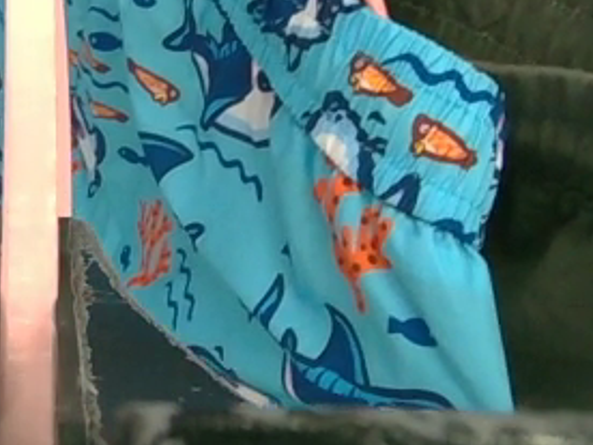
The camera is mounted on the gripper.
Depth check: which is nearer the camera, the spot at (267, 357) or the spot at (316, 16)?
The spot at (316, 16)

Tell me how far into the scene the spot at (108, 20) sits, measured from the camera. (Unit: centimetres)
Approximately 35.3 cm

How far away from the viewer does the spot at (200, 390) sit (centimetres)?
Approximately 8.0 cm

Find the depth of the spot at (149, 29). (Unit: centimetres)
Approximately 32.1 cm

